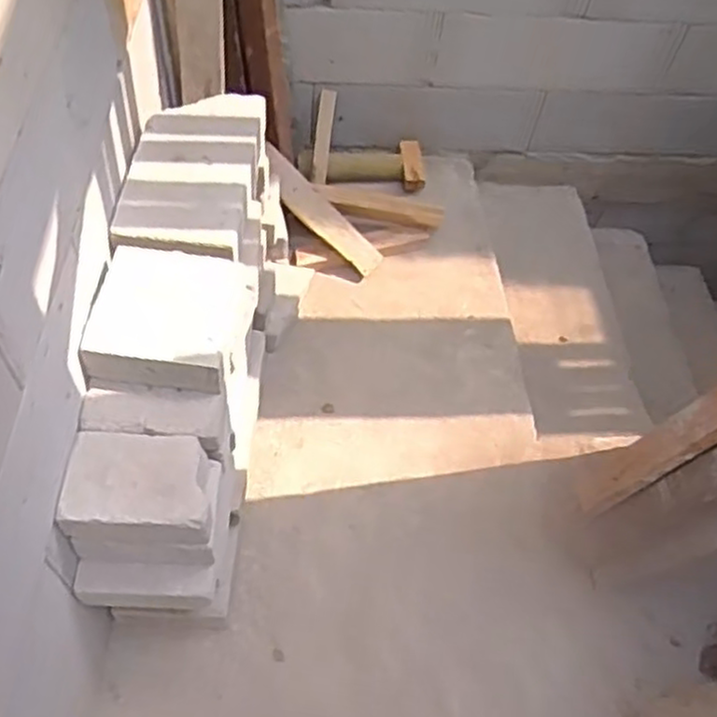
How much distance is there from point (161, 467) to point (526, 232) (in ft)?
4.657

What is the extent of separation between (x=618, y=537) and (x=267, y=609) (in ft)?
2.141

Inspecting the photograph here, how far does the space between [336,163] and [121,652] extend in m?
1.245

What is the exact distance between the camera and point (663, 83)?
6.382ft

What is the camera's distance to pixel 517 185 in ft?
7.228

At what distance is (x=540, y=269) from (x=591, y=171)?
0.400 meters

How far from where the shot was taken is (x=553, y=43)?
1816 mm

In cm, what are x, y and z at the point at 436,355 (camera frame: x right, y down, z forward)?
(17.7, -0.7, 169.0)

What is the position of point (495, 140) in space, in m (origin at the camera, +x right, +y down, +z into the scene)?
(0.377, -0.601, 2.053)

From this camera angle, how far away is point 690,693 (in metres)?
1.285

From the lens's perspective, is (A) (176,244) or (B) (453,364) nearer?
(A) (176,244)

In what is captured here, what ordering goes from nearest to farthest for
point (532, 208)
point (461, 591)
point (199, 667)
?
point (199, 667), point (461, 591), point (532, 208)

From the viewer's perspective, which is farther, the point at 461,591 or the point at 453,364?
the point at 453,364

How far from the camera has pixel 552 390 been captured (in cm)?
183.7

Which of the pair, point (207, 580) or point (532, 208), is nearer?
point (207, 580)

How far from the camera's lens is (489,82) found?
6.183 feet

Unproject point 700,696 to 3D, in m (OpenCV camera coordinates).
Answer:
(0.572, 0.566, 1.245)

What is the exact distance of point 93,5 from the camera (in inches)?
40.79

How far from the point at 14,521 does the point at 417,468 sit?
89.1cm

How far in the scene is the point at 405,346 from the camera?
1.667 metres

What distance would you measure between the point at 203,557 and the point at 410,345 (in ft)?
2.509

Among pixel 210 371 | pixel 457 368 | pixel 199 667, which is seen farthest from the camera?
pixel 457 368

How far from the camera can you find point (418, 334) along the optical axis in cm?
170.0
